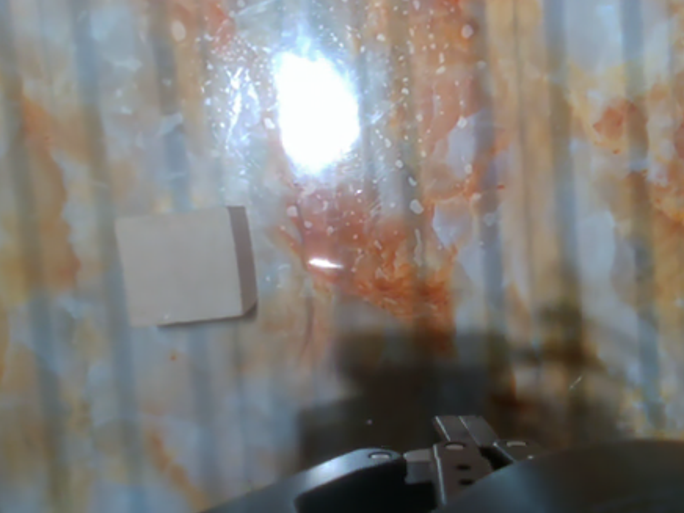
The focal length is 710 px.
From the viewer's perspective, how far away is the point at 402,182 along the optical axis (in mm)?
421

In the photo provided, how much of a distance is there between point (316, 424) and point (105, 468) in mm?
130

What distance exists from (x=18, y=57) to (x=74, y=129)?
0.05 m

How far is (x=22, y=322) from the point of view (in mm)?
422

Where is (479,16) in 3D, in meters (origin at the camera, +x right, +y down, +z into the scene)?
(0.079, -0.139, 0.415)

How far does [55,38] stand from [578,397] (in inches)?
14.74

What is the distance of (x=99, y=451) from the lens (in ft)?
1.40

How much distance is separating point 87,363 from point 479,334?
236 mm

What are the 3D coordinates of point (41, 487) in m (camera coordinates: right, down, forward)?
(-0.181, 0.139, 0.428)

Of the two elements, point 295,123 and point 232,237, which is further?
point 295,123

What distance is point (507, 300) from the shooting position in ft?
1.40

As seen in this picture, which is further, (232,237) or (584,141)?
(584,141)

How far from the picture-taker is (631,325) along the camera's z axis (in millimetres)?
430

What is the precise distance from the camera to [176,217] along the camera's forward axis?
0.36m

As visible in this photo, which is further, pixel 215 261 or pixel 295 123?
pixel 295 123

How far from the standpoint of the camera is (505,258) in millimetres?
425

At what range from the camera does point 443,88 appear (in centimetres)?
41.7

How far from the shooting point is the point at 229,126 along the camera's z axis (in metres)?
0.42

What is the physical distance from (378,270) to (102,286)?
0.17 m

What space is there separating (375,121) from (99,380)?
0.23 metres

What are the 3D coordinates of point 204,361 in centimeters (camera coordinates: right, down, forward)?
(-8.3, 6.3, 42.5)
